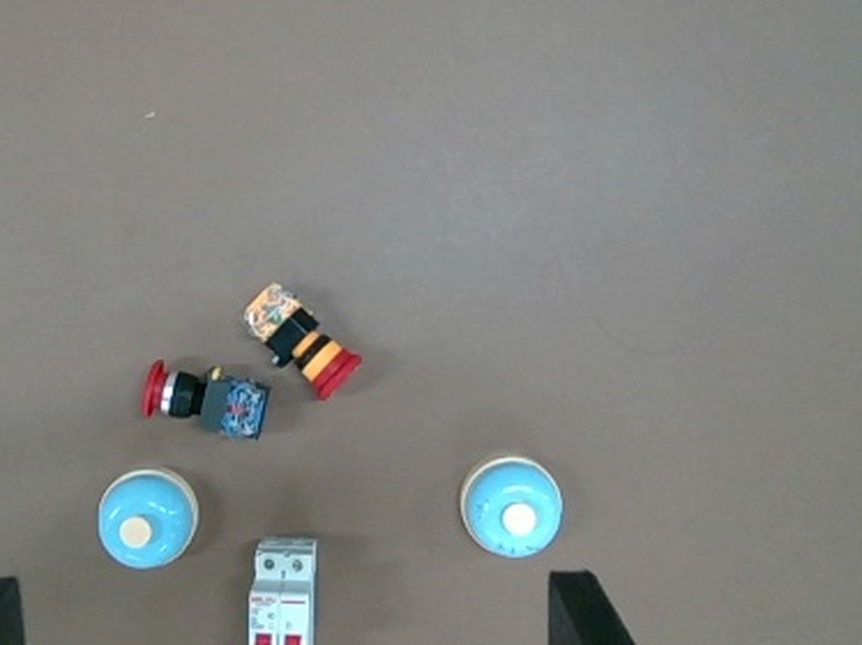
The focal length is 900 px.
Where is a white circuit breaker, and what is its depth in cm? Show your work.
Location: (280, 609)
Edge pixels: (249, 606), (314, 609)
Size in pixels = sqrt((314 - 249)^2 + (609 - 606)^2) = 65 px
Physical size ≈ 3.8 cm
Distance from the camera = focal length * physical size / size in pixels = 900 * 3.8 / 65 = 52.6 cm
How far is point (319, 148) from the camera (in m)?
0.592
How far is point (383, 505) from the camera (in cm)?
58.7
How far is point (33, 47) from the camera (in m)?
0.600
